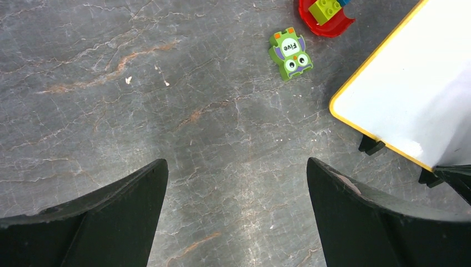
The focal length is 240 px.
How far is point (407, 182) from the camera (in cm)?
44.3
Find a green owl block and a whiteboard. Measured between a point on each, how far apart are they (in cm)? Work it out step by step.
Green owl block: pixel (286, 52), depth ~ 35.4 cm
Whiteboard: pixel (402, 99), depth ~ 34.8 cm
Offset in the image plane ~ 18.3 cm
Depth offset = 35.4 - 34.8 = 0.6 cm
Distance = sqrt(offset in the image plane**2 + depth offset**2) = sqrt(18.3**2 + 0.6**2) = 18.3 cm
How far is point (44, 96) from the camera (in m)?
0.28
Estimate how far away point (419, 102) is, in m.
0.35
